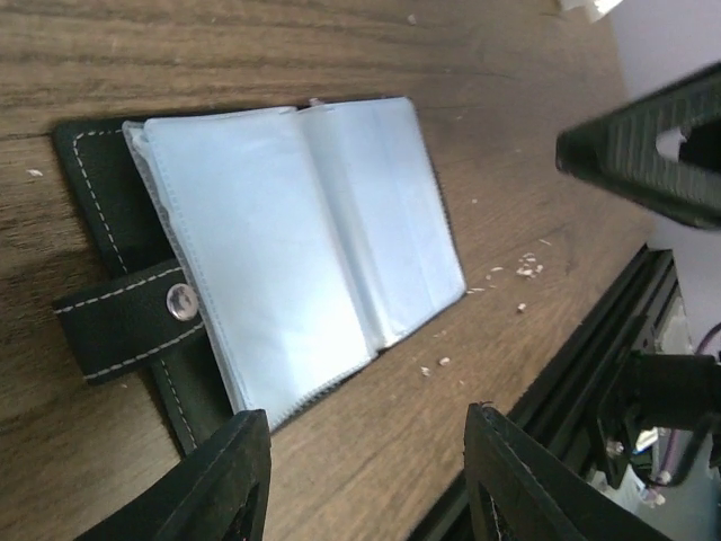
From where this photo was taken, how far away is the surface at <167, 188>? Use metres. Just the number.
0.117
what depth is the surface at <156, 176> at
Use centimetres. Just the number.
11.5
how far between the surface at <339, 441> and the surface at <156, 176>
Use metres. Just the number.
0.112
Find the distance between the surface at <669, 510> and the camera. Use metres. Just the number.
0.447
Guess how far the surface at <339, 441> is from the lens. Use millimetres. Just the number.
167
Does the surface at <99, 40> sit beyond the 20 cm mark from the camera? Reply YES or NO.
NO
